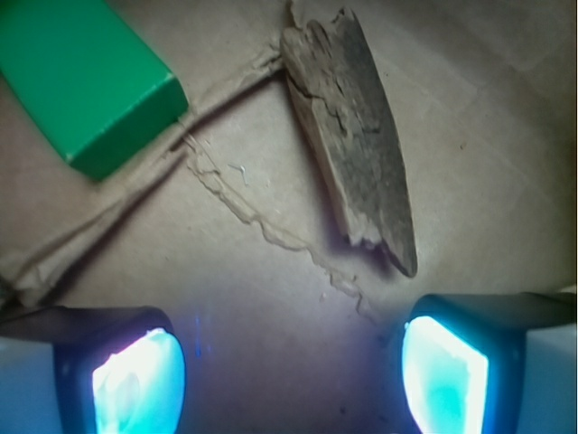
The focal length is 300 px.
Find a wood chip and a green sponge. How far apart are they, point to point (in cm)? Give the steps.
Wood chip: pixel (358, 136), depth: about 7.1 cm
Green sponge: pixel (87, 81), depth: about 6.1 cm
Gap across the image: about 6.2 cm
Depth gap = 7.1 - 6.1 = 1.0 cm
Straight-line distance = sqrt(gap across the image^2 + depth gap^2) = sqrt(6.2^2 + 1.0^2) = 6.3 cm
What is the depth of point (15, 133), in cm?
7.4
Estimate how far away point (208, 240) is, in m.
0.08
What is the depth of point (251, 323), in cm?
7.8
